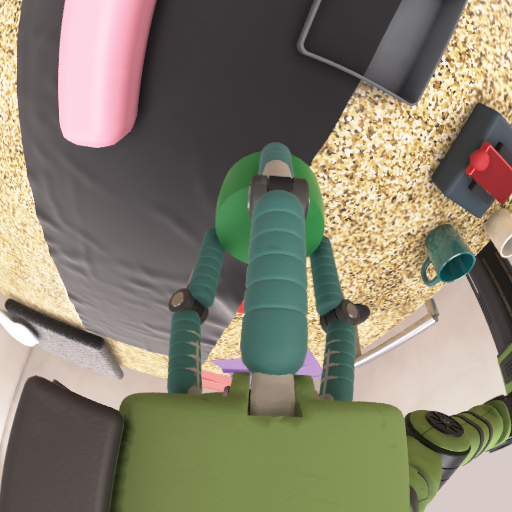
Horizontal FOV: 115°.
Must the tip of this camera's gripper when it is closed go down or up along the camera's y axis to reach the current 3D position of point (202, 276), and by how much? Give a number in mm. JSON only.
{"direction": "down", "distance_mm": 25}

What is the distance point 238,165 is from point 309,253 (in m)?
0.06

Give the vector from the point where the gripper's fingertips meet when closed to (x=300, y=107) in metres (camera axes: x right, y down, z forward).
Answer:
(0.043, -0.153, 0.122)

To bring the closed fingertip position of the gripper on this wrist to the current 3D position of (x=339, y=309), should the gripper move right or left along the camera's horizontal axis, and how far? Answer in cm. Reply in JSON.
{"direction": "right", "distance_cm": 3.1}

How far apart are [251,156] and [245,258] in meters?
0.06

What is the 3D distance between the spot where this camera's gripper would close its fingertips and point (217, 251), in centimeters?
3.1

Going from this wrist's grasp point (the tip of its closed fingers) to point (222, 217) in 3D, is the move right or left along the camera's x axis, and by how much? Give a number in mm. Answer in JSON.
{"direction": "left", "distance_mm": 24}

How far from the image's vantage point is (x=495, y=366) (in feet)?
2.65

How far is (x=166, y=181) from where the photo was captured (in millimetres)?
334

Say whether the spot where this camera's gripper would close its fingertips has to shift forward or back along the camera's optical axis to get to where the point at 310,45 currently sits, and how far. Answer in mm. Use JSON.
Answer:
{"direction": "forward", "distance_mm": 63}

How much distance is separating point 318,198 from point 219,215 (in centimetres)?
5.0

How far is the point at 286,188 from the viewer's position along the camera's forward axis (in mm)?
66

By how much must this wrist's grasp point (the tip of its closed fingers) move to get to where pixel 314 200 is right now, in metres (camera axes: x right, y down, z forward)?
(0.020, -0.011, -0.015)

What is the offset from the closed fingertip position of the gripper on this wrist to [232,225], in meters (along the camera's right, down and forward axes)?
(-0.019, 0.000, -0.003)

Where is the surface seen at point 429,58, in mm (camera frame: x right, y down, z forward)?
(176, -201, 160)

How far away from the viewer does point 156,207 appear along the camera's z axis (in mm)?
367

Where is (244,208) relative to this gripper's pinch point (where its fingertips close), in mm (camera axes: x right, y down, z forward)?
(-13, -8, -11)

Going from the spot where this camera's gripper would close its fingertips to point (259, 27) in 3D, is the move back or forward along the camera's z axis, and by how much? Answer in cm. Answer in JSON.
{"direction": "forward", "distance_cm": 5.3}

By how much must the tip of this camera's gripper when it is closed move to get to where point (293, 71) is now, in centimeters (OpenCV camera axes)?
(3.2, -18.0, 8.8)

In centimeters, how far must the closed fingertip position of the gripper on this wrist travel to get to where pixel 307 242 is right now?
2.1
